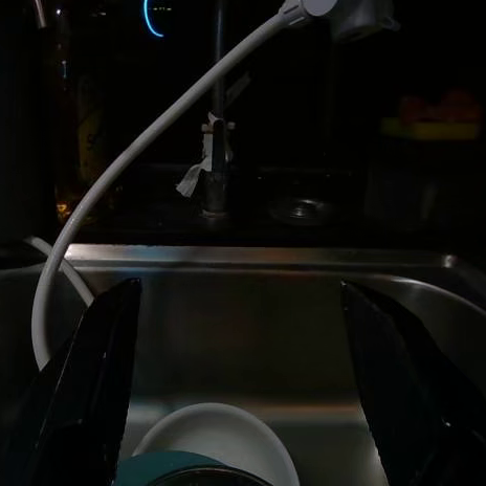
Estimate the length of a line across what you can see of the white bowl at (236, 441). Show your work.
Real size ~ 12.2 cm
Edges: (155, 424), (288, 453)
Size in the image = sqrt((288 - 155)**2 + (453 - 424)**2) = 136 px
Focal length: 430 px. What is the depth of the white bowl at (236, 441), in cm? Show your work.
Depth = focal length * real size / size in the image = 430 * 12.2 / 136 = 38.6 cm
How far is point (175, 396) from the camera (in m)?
0.465
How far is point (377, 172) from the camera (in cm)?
48.7
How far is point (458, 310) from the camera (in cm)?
40.1
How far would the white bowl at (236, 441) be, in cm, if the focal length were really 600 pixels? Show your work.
Depth = focal length * real size / size in the image = 600 * 12.2 / 136 = 53.8 cm
